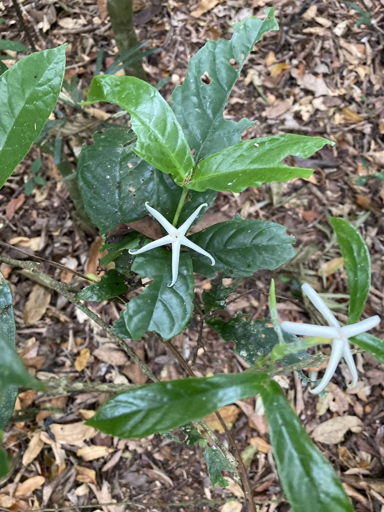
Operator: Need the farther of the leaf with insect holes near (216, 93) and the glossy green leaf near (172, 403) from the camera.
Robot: The leaf with insect holes.
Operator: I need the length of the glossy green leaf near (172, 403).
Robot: ~0.112 meters.
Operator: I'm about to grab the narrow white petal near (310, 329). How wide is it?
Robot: ~0.007 meters.
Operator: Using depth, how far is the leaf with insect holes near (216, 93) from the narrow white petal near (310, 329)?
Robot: ~0.208 meters.
